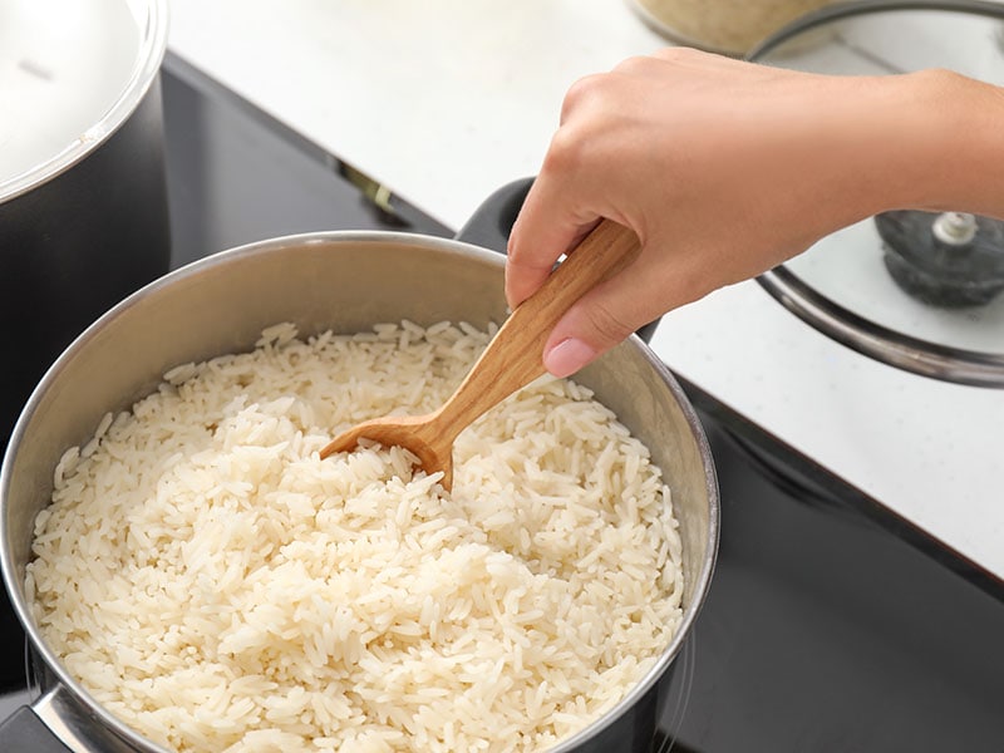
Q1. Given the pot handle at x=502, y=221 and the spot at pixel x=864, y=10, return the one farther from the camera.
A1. The spot at pixel x=864, y=10.

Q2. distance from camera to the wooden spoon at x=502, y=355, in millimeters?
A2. 555 mm.

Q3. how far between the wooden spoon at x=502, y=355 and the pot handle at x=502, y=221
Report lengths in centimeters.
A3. 7.6 cm.

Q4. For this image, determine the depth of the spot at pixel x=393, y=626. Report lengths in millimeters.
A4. 541 mm.

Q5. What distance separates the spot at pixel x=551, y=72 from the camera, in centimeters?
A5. 79.2 cm.

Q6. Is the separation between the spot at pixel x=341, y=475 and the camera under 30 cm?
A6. No.

